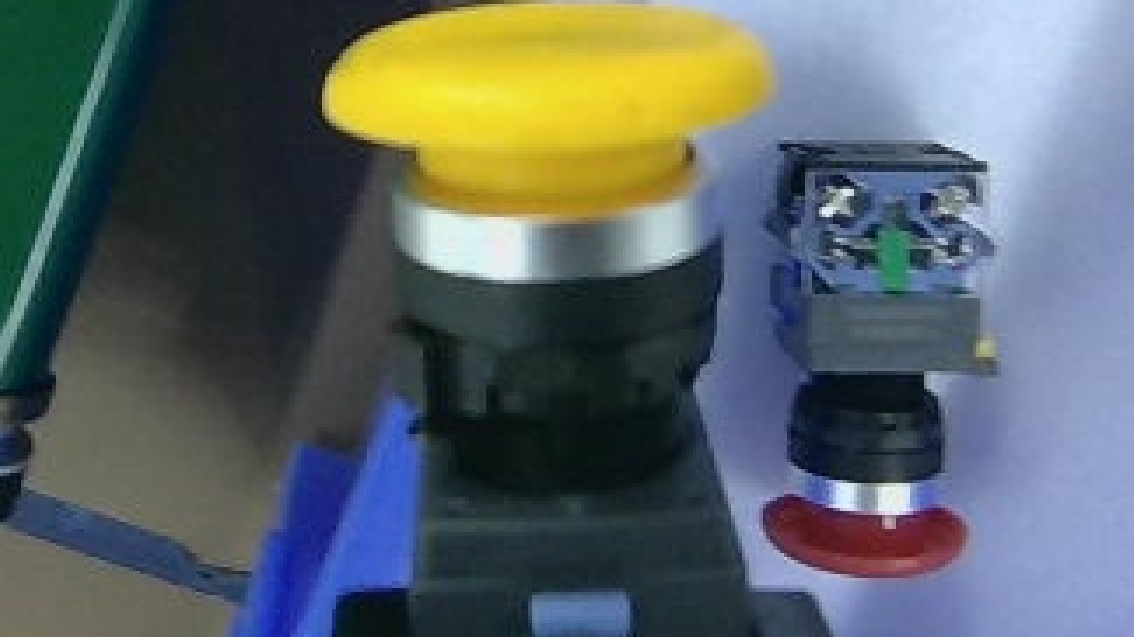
Query: how long the yellow button at 561,106 is? (in inches)
Result: 1.5
Query: If I'm looking through this camera, how far away is the yellow button at 561,106? (in inches)
Result: 5.4
